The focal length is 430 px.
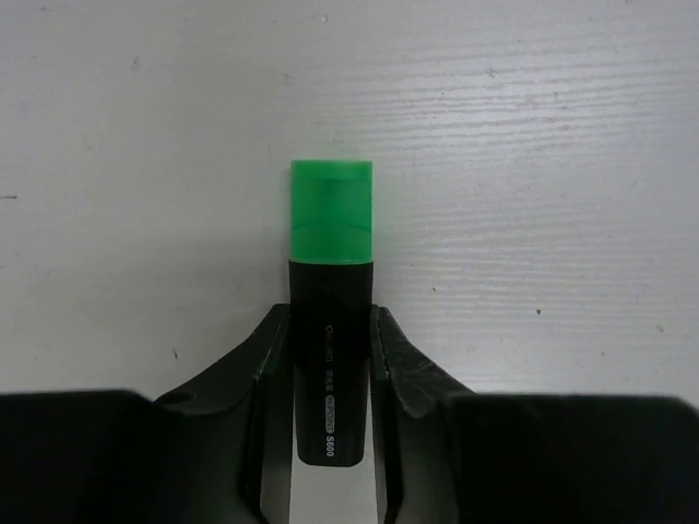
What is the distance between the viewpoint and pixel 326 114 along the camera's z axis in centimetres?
14.1

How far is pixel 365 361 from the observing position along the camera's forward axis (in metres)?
0.14

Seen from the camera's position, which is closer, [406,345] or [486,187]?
[406,345]

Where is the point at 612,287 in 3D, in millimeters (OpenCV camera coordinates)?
(90, 7, 147)

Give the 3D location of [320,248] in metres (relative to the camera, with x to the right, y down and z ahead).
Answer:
(-0.010, -0.006, 0.131)

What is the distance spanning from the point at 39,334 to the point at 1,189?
5.3cm

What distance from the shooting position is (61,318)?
15.5 centimetres

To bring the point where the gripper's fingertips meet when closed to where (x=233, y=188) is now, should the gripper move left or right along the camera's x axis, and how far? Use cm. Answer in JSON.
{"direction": "left", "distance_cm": 3.5}

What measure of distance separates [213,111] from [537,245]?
0.12 meters

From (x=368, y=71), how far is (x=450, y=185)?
0.151 ft

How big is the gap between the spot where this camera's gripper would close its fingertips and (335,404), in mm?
30

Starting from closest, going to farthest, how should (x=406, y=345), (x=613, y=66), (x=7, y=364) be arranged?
(x=406, y=345), (x=613, y=66), (x=7, y=364)

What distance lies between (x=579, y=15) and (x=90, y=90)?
16.2cm

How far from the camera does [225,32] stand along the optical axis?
0.455ft

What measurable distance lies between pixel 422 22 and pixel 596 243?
0.308ft

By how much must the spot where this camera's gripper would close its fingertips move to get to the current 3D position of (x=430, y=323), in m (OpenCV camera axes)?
(0.033, 0.003, 0.001)

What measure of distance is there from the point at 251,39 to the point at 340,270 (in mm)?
81

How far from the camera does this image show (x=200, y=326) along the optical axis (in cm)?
15.3

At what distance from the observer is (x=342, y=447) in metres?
0.14

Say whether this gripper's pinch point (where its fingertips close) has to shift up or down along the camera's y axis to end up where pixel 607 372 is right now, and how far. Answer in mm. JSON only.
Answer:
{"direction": "down", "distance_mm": 21}

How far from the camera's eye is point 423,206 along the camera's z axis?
0.14 metres

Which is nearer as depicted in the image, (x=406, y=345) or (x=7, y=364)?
(x=406, y=345)

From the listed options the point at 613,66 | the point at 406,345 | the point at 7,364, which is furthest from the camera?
the point at 7,364

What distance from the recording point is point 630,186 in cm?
14.2

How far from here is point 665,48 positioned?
0.14 m

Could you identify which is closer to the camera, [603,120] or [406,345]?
[406,345]

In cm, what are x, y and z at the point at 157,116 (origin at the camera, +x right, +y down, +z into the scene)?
(-6.6, -5.1, 14.3)
